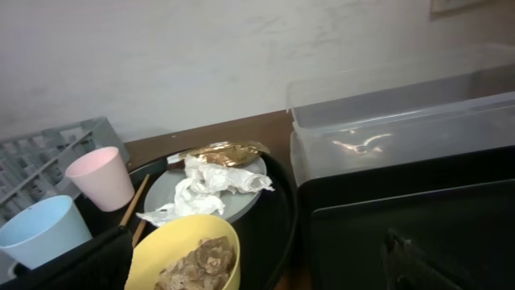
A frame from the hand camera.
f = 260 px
Query: Move the jaws to point at the small yellow bowl at (172, 241): how far each way (inches)?
Result: 4 inches to the left; 6 inches down
